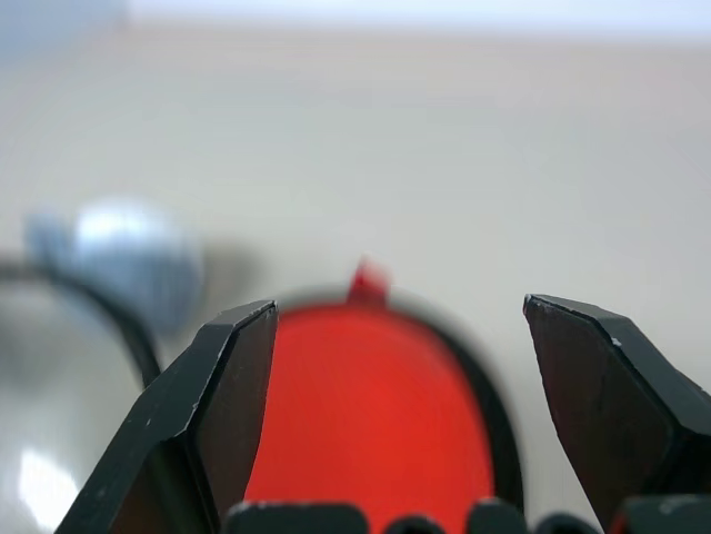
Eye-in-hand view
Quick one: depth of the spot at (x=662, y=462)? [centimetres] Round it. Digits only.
6
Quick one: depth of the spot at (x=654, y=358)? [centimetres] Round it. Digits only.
7
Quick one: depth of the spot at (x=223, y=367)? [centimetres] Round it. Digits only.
7
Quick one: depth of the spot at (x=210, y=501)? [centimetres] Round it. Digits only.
6
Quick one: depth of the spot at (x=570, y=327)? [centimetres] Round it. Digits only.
8
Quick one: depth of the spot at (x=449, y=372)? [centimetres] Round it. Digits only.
21
